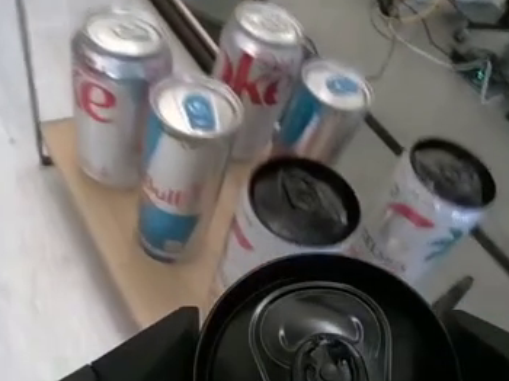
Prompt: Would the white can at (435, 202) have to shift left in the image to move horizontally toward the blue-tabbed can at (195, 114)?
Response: Yes

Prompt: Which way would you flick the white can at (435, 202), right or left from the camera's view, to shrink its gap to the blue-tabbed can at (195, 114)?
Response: Left

